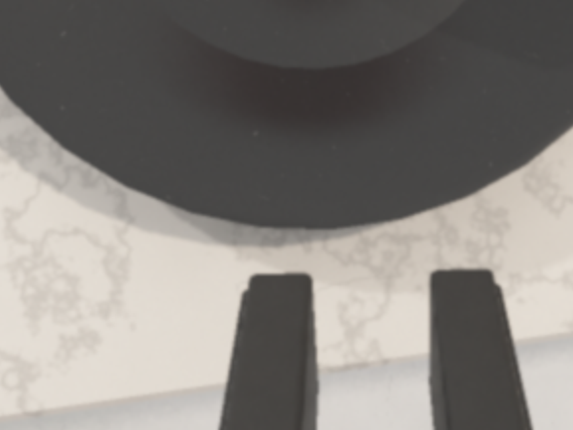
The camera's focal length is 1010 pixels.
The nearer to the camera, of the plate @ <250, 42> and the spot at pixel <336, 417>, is the plate @ <250, 42>.
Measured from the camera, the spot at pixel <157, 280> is 273 mm away.
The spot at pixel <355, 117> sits 264 mm from the camera.
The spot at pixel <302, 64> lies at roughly 270 mm from the camera.
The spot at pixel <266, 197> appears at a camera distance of 255 mm.
